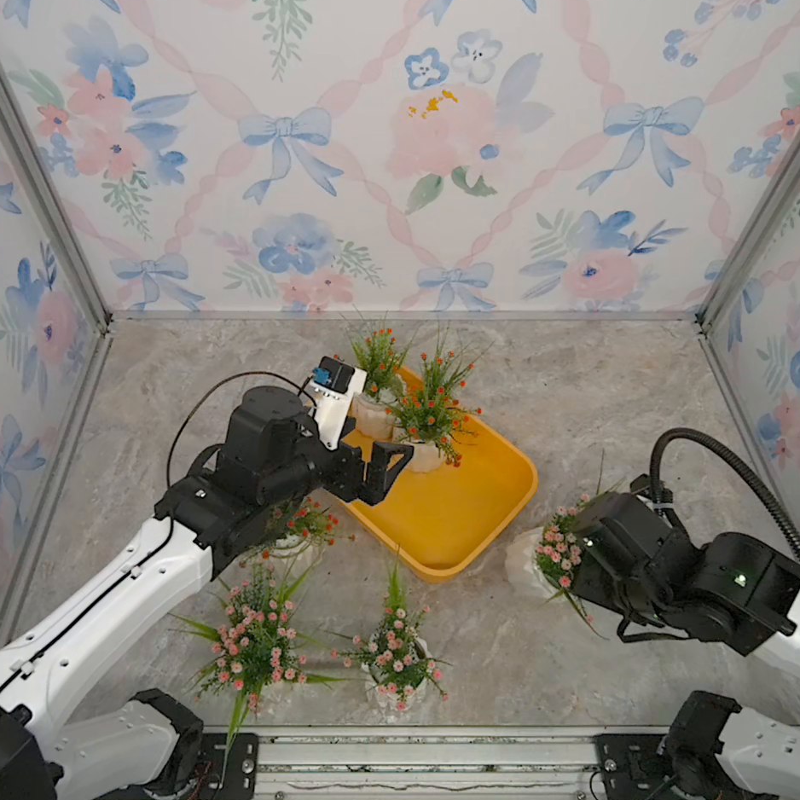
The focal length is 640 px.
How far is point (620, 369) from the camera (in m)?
1.159
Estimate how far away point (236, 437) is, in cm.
57.5
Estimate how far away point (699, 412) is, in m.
1.090
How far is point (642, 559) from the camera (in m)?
0.551
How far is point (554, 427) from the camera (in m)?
1.069
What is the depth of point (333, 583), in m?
0.904
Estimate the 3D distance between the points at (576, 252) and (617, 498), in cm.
69.3
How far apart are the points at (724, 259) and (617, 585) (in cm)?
79.8
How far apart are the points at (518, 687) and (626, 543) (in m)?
0.363
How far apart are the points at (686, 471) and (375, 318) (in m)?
0.602
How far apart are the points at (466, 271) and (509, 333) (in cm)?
14.3
